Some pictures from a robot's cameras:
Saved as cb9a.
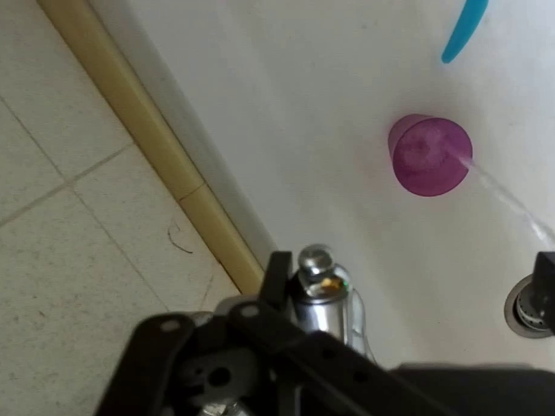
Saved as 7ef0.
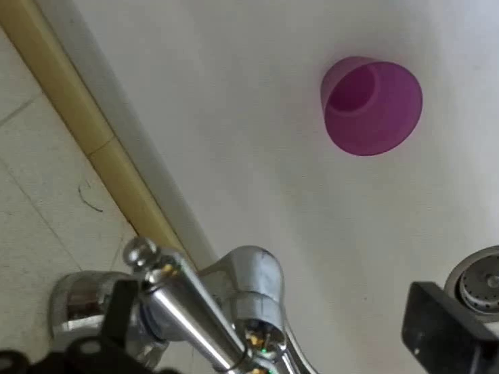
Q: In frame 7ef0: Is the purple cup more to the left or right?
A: right
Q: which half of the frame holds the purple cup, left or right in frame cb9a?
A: right
